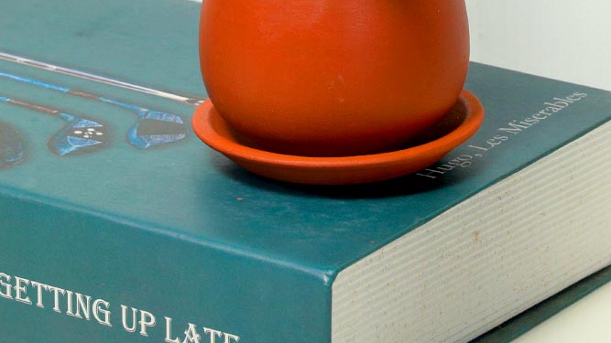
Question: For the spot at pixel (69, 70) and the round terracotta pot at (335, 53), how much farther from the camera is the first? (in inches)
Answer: 6.5 inches

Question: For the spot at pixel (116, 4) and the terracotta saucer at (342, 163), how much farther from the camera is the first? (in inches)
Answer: 9.6 inches

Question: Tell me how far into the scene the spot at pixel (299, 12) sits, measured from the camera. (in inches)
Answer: 32.3 inches

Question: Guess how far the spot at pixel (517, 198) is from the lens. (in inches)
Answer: 34.7 inches

